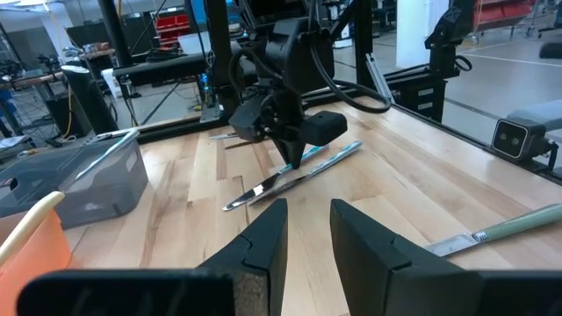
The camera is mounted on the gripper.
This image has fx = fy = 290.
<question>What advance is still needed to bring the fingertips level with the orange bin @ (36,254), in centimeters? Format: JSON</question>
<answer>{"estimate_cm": 14.1}</answer>
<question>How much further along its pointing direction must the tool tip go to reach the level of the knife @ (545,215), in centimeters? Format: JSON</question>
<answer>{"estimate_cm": 15.2}</answer>
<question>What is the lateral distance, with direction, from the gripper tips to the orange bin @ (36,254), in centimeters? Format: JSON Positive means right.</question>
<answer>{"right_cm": -26.4}</answer>
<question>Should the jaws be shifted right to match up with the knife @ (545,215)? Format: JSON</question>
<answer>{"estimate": true}</answer>
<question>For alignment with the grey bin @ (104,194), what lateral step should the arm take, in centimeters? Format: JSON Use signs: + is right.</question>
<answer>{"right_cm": -26.8}</answer>
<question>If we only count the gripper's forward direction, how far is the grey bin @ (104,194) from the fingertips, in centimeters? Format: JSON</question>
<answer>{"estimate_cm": 26.5}</answer>
